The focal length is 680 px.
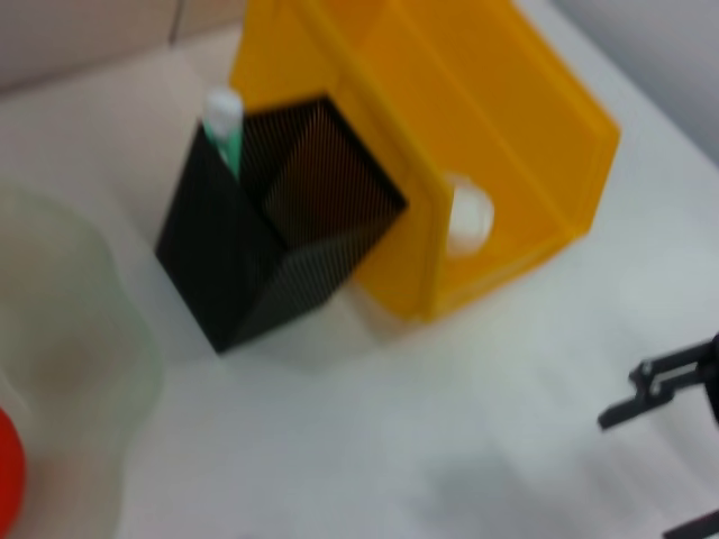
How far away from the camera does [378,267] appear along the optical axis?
0.378m

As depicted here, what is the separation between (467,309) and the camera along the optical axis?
0.431 meters

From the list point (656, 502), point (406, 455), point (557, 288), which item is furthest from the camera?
point (557, 288)

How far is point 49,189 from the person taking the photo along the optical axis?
14.26 inches

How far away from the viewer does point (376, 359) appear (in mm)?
387

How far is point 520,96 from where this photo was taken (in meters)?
0.410

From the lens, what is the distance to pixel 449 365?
0.404 meters

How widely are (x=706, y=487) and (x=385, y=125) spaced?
0.313 metres

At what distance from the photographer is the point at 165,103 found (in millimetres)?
421

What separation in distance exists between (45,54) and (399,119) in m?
0.205

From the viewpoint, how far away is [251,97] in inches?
16.69

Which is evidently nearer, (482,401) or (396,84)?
(482,401)

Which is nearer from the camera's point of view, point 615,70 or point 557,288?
point 557,288

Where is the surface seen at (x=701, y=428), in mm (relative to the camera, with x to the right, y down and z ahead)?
(232, 104, 458)

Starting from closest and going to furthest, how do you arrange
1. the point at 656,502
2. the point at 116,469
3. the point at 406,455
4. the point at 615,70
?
the point at 116,469 → the point at 406,455 → the point at 656,502 → the point at 615,70

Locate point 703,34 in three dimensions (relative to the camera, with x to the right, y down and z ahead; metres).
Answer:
(0.319, -0.216, 0.626)

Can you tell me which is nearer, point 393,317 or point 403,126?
point 403,126

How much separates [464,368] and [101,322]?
210mm

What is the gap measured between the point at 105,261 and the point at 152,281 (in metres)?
0.063

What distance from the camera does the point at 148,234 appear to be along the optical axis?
1.218 feet

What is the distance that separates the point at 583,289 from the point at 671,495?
0.465 feet

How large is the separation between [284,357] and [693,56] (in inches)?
20.12

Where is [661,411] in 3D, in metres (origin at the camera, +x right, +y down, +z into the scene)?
(0.202, 0.091, 0.451)
